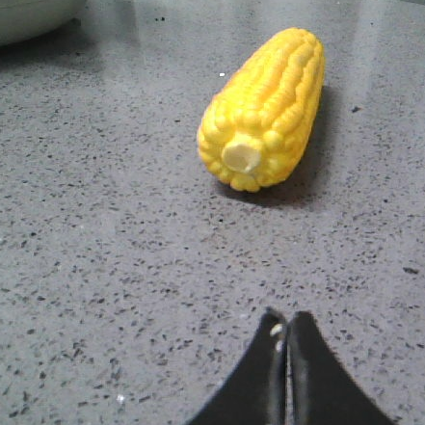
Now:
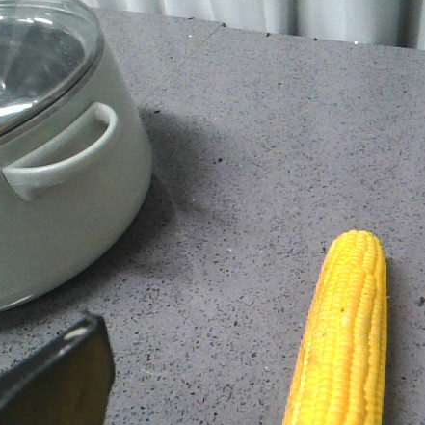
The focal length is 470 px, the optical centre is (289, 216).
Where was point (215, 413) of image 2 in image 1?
[126, 149]
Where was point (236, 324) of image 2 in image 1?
[161, 103]
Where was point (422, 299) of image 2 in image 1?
[356, 108]
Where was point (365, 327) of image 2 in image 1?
[301, 60]
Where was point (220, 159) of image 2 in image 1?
[163, 18]
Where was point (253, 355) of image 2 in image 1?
[177, 121]
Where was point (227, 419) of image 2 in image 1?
[140, 153]
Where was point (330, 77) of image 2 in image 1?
out of view
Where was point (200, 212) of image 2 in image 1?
[135, 41]
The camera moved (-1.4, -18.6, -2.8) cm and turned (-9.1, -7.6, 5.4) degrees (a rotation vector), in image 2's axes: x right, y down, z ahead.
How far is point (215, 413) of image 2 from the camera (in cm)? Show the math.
In image 1: (126, 149)
Lens distortion: small
Without the rotation = (126, 149) rotated by (9.1, 7.6, -5.4) degrees = (180, 87)
Parallax in y = 87 - 413 = -326 px
Pixels from centre = 87 - 216 = -129 px
Depth = (focal length × move down - pixels from centre × move ahead) / parallax = (470 × (-18.6) - (-129) × (-2.8)) / (-326) = (-8742 - 361.2) / (-326) = -9103.2 / (-326) = 27.9 cm
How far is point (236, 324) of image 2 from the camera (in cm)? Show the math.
In image 1: (161, 103)
Lens distortion: small
Without the rotation = (161, 103) rotated by (9.1, 7.6, -5.4) degrees = (208, 35)
Parallax in y = 35 - 324 = -289 px
Pixels from centre = 35 - 216 = -181 px
Depth = (focal length × move down - pixels from centre × move ahead) / parallax = (470 × (-18.6) - (-181) × (-2.8)) / (-289) = (-8742 - 506.8) / (-289) = -9248.8 / (-289) = 32.0 cm
